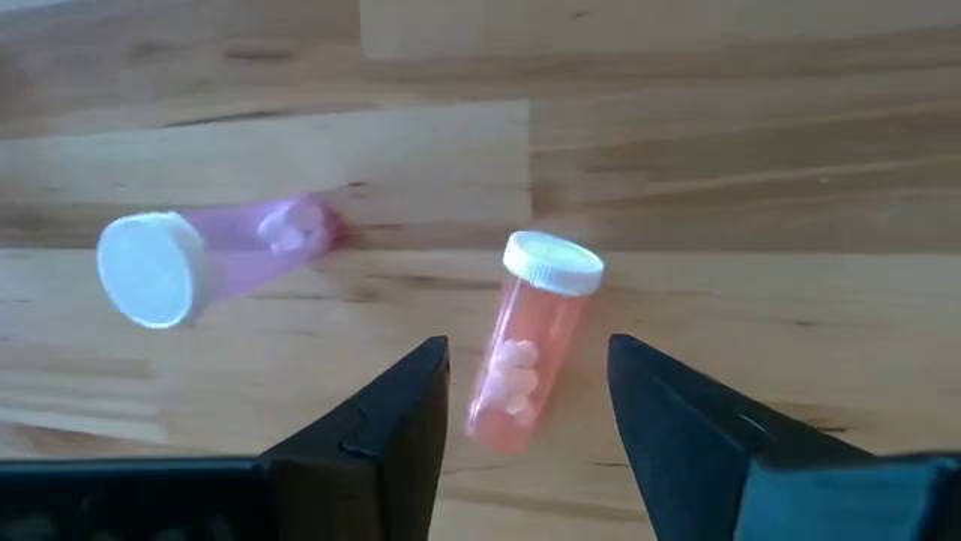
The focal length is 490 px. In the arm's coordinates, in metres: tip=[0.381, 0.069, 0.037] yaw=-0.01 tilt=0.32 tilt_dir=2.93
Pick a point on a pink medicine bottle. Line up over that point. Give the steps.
Pink medicine bottle: pixel (556, 269)
Going straight down, the gripper lands at: (565, 301)
Gap right in the image ≈ -0.002 m
Gap up in the image ≈ 0.010 m
Image right, in the arm's axes = (cos(yaw), sin(yaw)) = (cos(-0.01), sin(-0.01)) = (1.000, -0.010)
Image up, in the arm's axes = (-sin(yaw), cos(yaw)) = (0.010, 1.000)
Move = gap right × image right + gap up × image up = -0.002 × (1.000, -0.010) + 0.010 × (0.010, 1.000) = (-0.002, 0.010) m
New position = tip + move = (0.381, 0.069) + (-0.002, 0.010) = (0.379, 0.079) m
Length of the move = √((-0.002)² + 0.010²) = 0.010 m
Lined up to begin with (within 0.02 m)? 0.010 < 0.02, so yes
